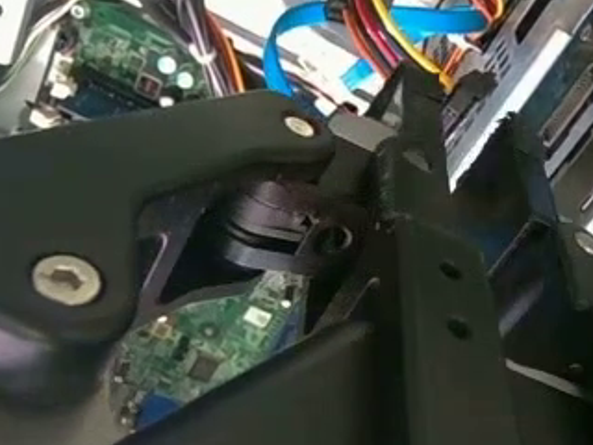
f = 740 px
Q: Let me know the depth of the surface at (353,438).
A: 0.072 metres
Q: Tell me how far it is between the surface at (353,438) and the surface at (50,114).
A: 0.307 metres
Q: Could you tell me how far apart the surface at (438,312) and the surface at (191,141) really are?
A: 0.039 metres
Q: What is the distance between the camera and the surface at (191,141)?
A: 0.097 metres
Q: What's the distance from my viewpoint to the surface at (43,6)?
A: 0.324 metres
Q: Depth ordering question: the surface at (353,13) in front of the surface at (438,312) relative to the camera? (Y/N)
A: N
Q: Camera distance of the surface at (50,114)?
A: 0.348 metres
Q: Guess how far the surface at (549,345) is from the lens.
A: 0.103 metres
